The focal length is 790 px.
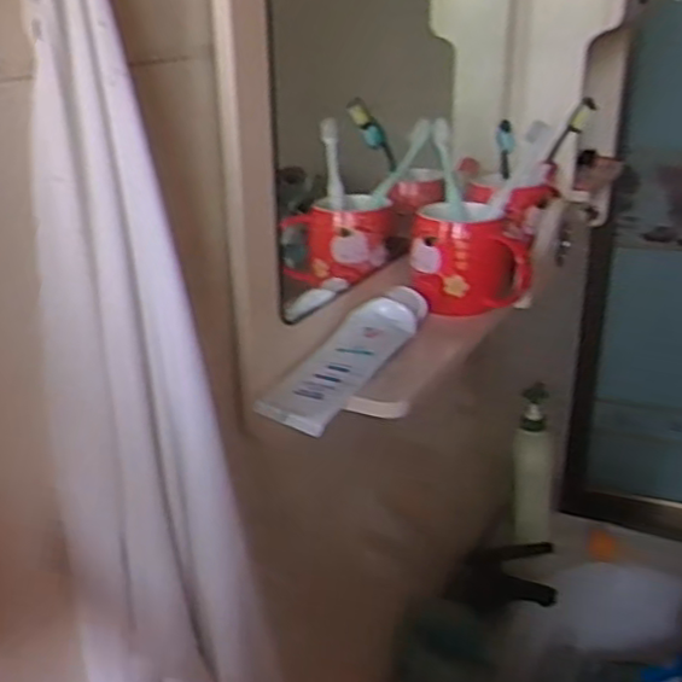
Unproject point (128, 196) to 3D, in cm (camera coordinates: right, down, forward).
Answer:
(-10.5, -7.1, 38.4)

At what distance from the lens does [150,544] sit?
17.07 inches

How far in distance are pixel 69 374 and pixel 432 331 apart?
1.281 ft

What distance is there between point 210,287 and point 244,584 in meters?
0.20

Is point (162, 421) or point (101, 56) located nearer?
point (101, 56)

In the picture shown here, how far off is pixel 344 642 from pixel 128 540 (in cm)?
115.1

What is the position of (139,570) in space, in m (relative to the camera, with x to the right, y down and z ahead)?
(-0.115, 0.131, 0.439)

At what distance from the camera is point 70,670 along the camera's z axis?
46.7 centimetres

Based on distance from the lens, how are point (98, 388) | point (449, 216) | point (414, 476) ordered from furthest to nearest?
1. point (414, 476)
2. point (449, 216)
3. point (98, 388)

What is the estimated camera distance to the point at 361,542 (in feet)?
4.87

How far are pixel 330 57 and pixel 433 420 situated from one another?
63.1cm

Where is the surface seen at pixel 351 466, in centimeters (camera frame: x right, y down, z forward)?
(1.8, 24.1, 152.2)

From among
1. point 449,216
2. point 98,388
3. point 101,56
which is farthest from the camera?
point 449,216

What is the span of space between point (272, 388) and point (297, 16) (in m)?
0.67

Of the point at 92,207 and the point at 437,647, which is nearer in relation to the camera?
the point at 92,207

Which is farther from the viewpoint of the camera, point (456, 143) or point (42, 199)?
point (456, 143)

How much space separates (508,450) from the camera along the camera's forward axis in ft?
4.12

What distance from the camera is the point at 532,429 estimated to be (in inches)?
48.27

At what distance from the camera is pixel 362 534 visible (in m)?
1.48

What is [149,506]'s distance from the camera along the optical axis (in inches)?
16.77

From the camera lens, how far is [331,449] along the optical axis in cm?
157.0

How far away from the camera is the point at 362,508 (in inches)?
58.65
